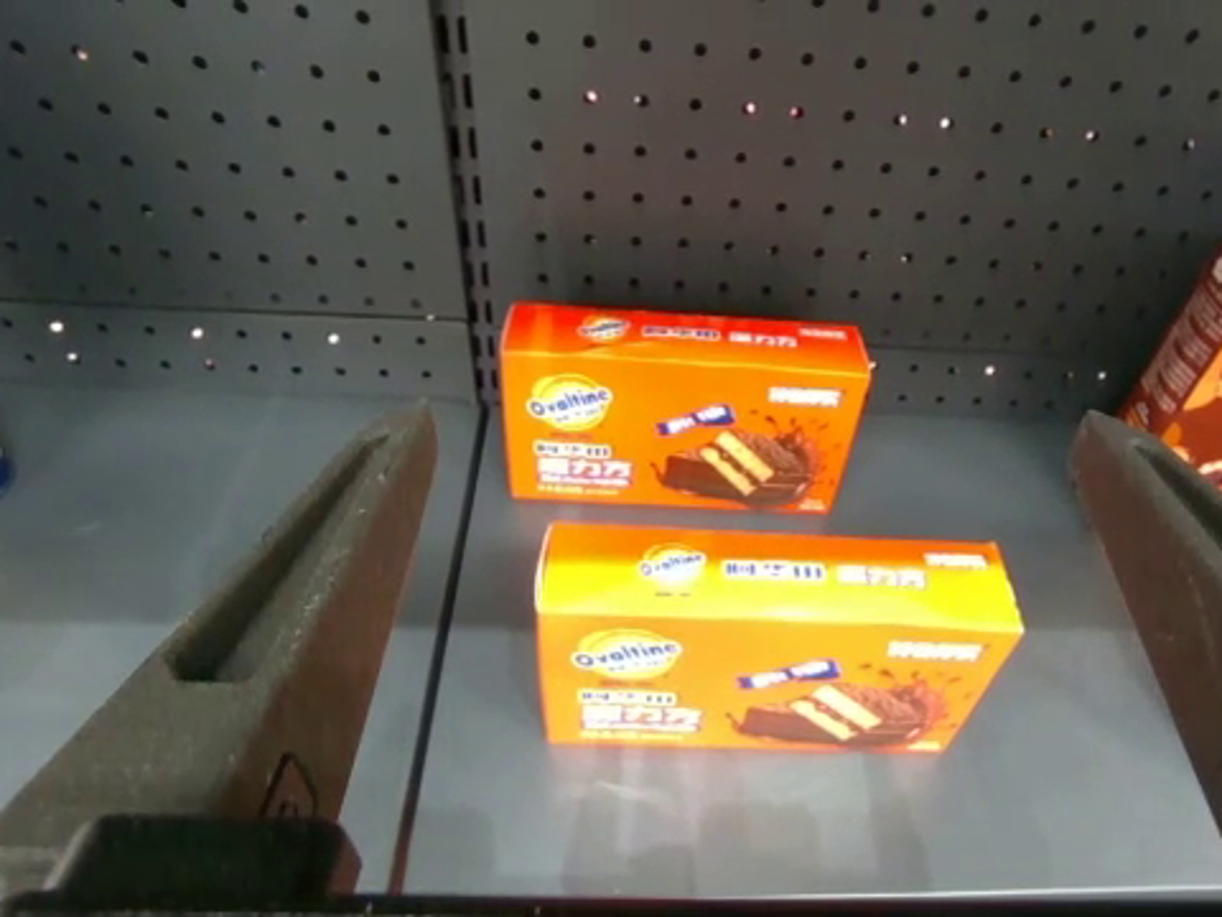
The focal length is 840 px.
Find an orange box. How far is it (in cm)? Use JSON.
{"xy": [770, 640], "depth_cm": 30.8}
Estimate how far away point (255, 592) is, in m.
0.084
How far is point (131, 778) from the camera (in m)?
0.065
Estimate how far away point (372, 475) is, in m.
0.101
